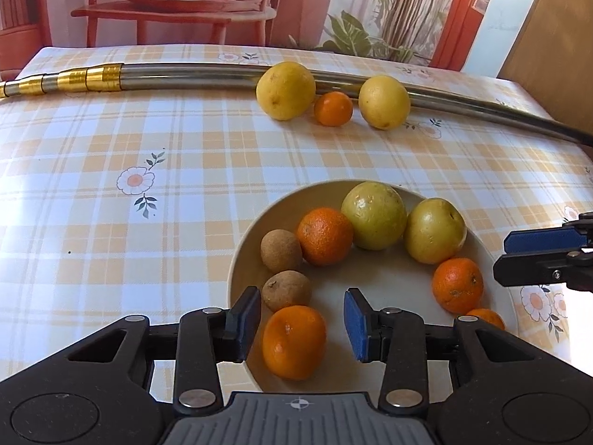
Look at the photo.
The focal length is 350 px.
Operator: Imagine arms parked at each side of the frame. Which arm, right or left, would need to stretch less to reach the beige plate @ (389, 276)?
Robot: Right
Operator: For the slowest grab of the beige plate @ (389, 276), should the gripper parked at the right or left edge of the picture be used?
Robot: Left
